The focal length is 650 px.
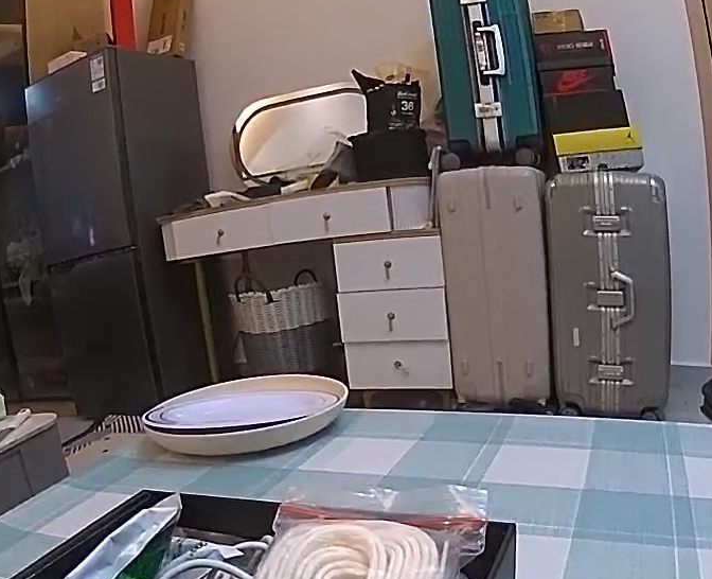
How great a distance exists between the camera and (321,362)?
2.207 m

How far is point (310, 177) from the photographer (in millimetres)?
2071

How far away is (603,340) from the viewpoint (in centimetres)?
173.8

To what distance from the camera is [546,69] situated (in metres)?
1.874

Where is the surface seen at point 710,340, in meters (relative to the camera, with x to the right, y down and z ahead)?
(1.248, 0.107, 2.073)

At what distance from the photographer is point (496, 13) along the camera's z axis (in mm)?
1790

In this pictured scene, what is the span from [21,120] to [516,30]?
78.77 inches

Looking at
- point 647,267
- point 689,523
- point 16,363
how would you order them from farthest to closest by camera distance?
point 16,363 > point 647,267 > point 689,523

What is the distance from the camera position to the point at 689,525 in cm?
34.0

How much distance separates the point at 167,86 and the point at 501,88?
133.3 centimetres

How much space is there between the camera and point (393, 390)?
2.060m

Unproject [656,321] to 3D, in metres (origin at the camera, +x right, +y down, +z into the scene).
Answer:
(0.826, 0.048, 1.680)

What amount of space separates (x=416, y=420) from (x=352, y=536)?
15.74 inches

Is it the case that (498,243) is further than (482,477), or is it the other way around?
(498,243)

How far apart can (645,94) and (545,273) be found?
0.831m

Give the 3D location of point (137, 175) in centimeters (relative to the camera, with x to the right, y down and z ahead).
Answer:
(-78.4, -45.5, 229.5)

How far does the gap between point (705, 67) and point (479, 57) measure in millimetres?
839

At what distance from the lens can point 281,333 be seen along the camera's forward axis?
2.123m

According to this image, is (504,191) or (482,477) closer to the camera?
(482,477)

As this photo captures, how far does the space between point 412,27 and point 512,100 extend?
0.668 metres

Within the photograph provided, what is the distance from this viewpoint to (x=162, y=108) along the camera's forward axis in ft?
7.999

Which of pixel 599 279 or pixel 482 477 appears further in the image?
pixel 599 279

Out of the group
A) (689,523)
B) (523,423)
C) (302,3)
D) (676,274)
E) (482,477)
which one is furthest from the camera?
(302,3)
